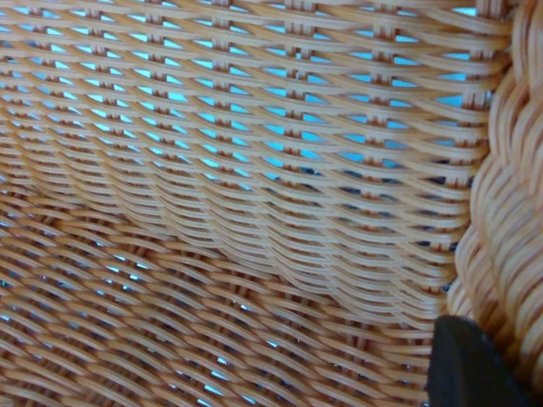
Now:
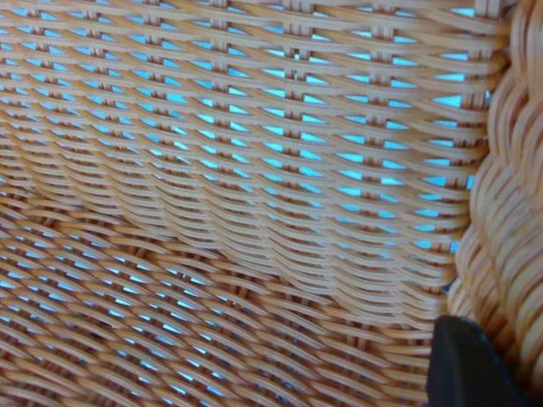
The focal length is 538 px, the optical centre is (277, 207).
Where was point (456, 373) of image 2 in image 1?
on the gripper
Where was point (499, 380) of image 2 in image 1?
on the gripper
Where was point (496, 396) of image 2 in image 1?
on the gripper
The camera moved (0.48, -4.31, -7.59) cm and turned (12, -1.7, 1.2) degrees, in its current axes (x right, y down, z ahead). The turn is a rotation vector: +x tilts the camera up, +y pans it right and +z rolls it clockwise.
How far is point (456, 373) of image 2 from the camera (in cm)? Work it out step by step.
Match in image 1: it moves with the camera, so can't triangulate
Estimated depth ≈ 9.8 cm
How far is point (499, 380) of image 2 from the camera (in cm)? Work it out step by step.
Match in image 1: it moves with the camera, so can't triangulate
Estimated depth ≈ 9.6 cm
